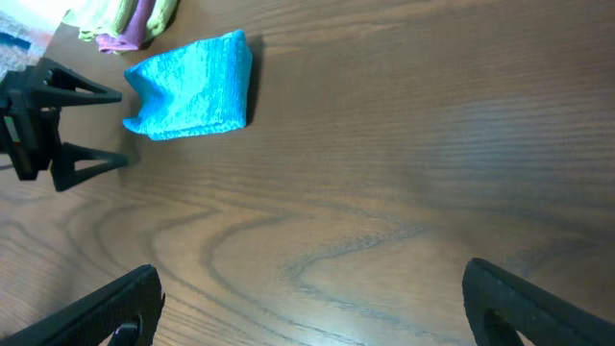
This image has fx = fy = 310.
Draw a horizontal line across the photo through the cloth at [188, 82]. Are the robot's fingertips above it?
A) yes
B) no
B
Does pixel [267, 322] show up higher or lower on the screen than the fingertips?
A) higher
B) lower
B
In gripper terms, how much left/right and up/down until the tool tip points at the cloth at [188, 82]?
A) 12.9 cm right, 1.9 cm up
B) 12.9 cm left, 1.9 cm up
B
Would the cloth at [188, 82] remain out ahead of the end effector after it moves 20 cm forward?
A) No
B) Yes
B
